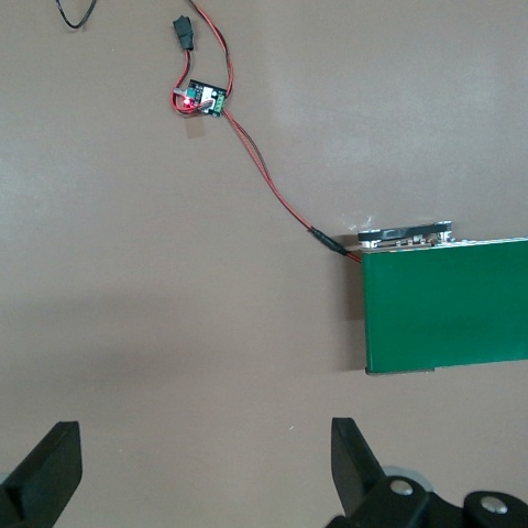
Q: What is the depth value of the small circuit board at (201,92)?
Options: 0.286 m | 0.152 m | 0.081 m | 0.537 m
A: 0.537 m
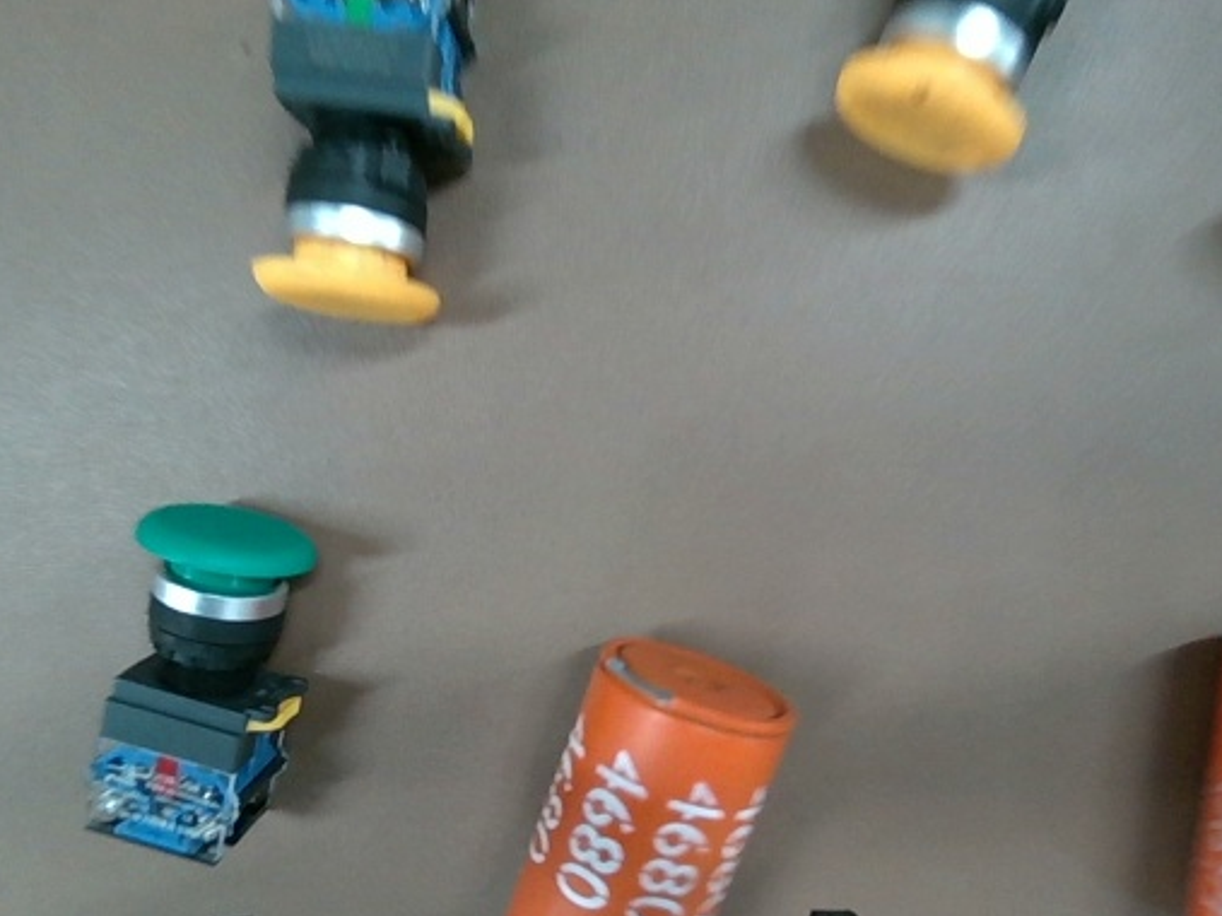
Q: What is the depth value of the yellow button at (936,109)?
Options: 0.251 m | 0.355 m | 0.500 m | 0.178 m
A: 0.178 m
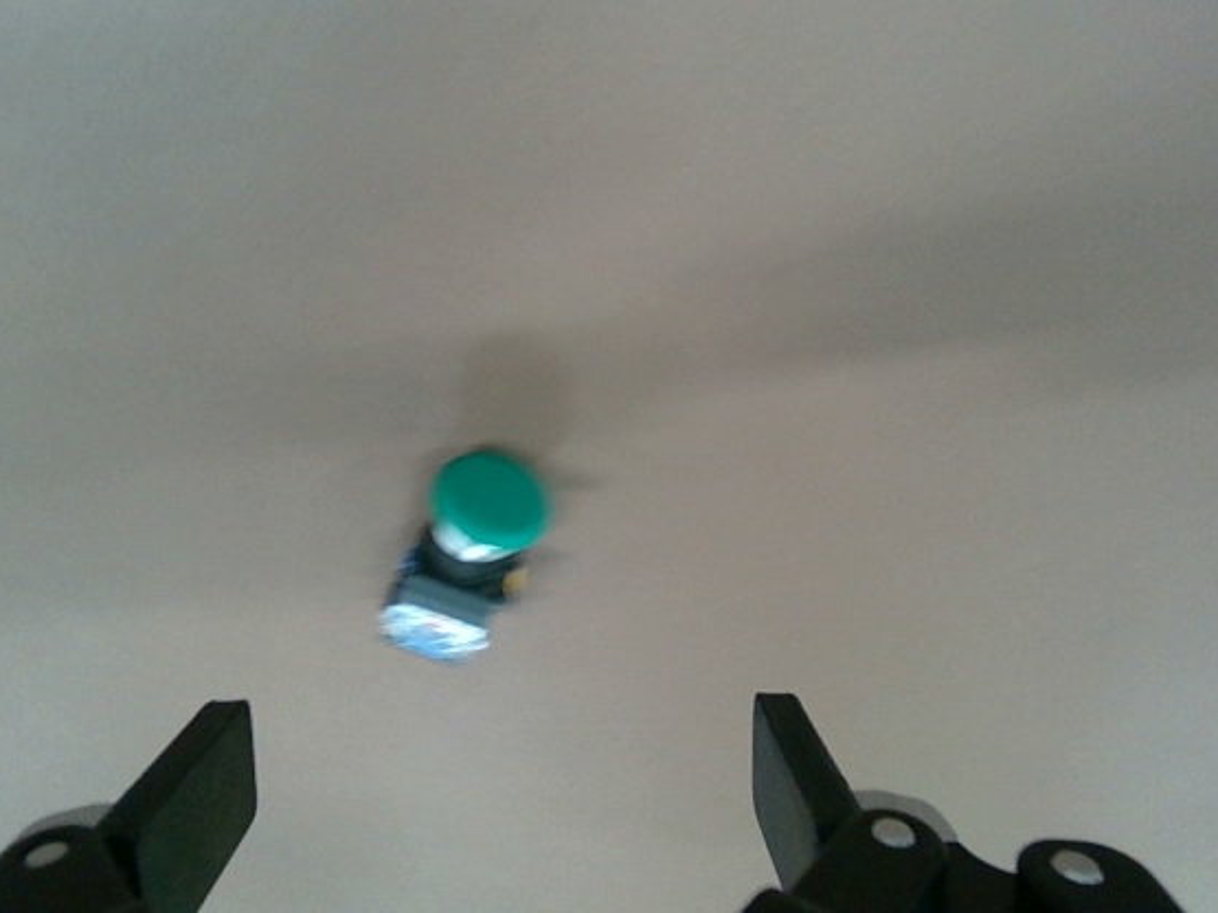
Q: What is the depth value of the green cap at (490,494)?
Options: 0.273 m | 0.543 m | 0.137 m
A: 0.273 m
